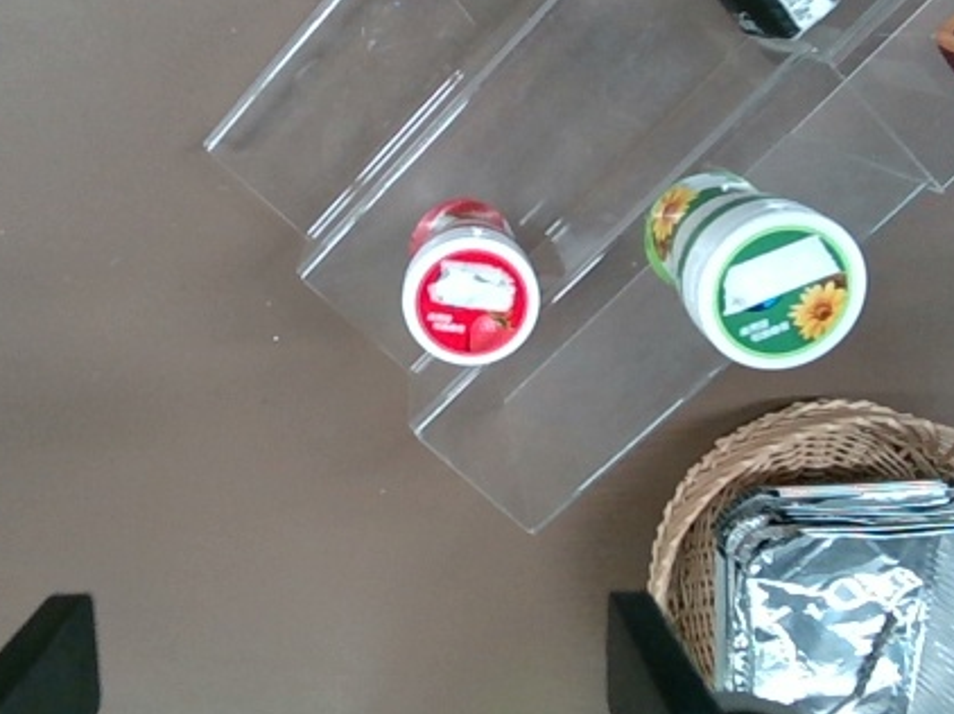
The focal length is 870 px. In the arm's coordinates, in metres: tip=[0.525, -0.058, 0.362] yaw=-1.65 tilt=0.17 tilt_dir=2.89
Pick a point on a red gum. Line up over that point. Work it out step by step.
Red gum: at (469, 292)
Spot straight below the gripper: (401, 286)
Gap right in the picture ≈ 0.026 m
Gap up in the picture ≈ -0.003 m
Picture right, in the arm's axes = (cos(yaw), sin(yaw)) = (cos(-1.65), sin(-1.65)) = (-0.079, -0.997)
Picture up, in the arm's axes = (-sin(yaw), cos(yaw)) = (0.997, -0.079)
Move = gap right × picture right + gap up × picture up = 0.026 × (-0.079, -0.997) + (-0.003) × (0.997, -0.079) = (-0.005, -0.026) m
New position = tip + move = (0.525, -0.058) + (-0.005, -0.026) = (0.520, -0.084) m
Length of the move = √((-0.005)² + (-0.026)²) = 0.026 m
Already lined up (within 0.02 m)? 0.026 ≥ 0.02, so no
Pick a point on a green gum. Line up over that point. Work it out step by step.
Green gum: at (769, 279)
Spot straight below the gripper: (401, 286)
Gap right in the picture ≈ 0.120 m
Gap up in the picture ≈ 0.019 m
Picture right, in the arm's axes = (cos(yaw), sin(yaw)) = (cos(-1.65), sin(-1.65)) = (-0.079, -0.997)
Picture up, in the arm's axes = (-sin(yaw), cos(yaw)) = (0.997, -0.079)
Move = gap right × picture right + gap up × picture up = 0.120 × (-0.079, -0.997) + 0.019 × (0.997, -0.079) = (0.009, -0.121) m
New position = tip + move = (0.525, -0.058) + (0.009, -0.121) = (0.534, -0.179) m
Length of the move = √(0.009² + (-0.121)²) = 0.121 m
Already lined up (within 0.02 m)? 0.121 ≥ 0.02, so no
